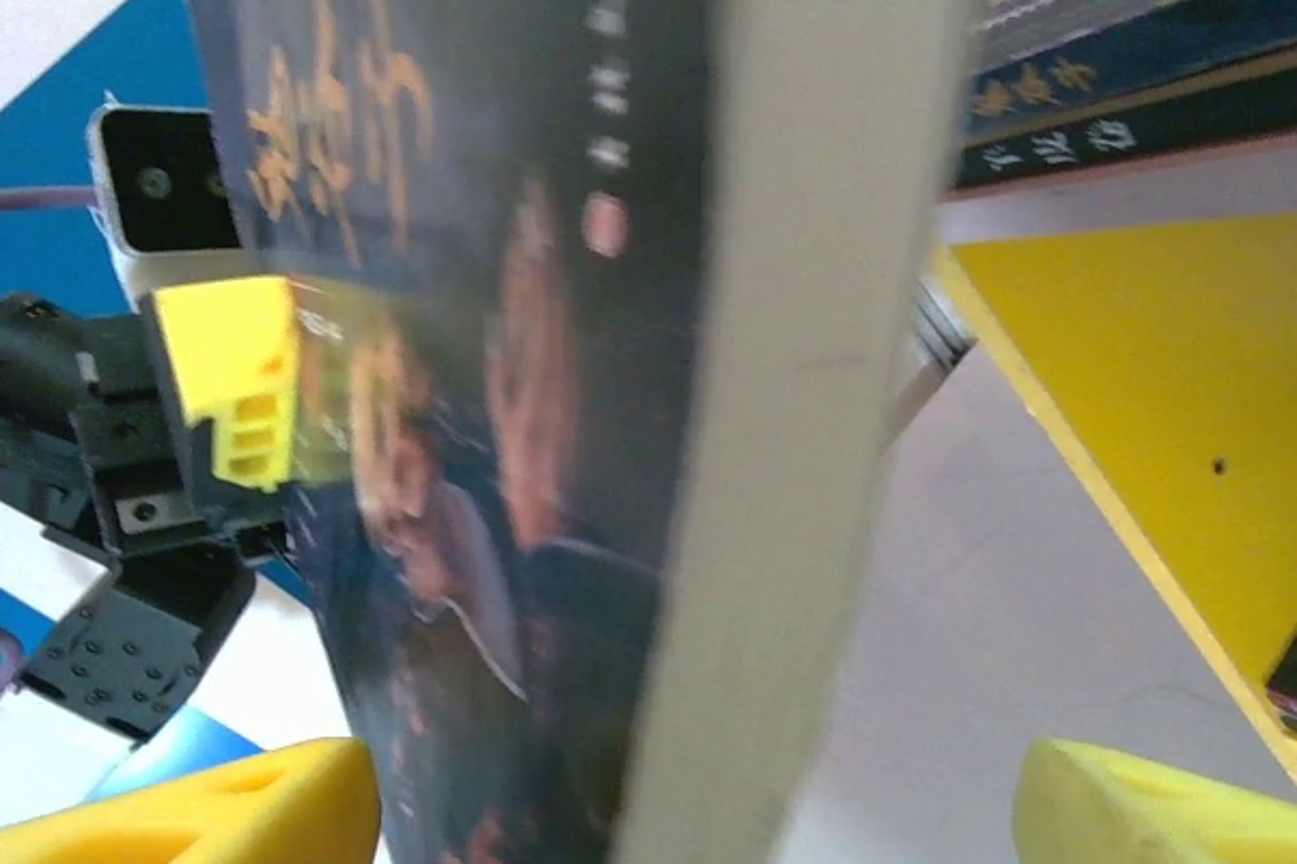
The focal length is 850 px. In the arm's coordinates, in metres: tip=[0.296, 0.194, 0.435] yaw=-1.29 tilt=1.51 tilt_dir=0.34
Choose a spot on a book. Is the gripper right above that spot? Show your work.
Book: at (604, 500)
Where the gripper would land: (697, 781)
Offset right in the picture ≈ 0.020 m, after correcting for the viewing angle (in raw pixels, the point is left of the landing spot)
Offset up in the picture ≈ -0.006 m, after correcting for the viewing angle (in raw pixels, the point is above the landing spot)
Picture right, in the arm's axes = (cos(yaw), sin(yaw)) = (cos(-1.29), sin(-1.29)) = (0.277, -0.961)
Picture up, in the arm's axes = (-sin(yaw), cos(yaw)) = (0.961, 0.277)
Move = offset right × picture right + offset up × picture up = 0.020 × (0.277, -0.961) + (-0.006) × (0.961, 0.277) = (0.000, -0.021) m
Target = tip + move = (0.296, 0.194) + (0.000, -0.021) = (0.296, 0.173) m
Length of the move = √(0.000² + (-0.021)²) = 0.021 m
Lined up (within 0.02 m)? 0.021 ≥ 0.02, so no
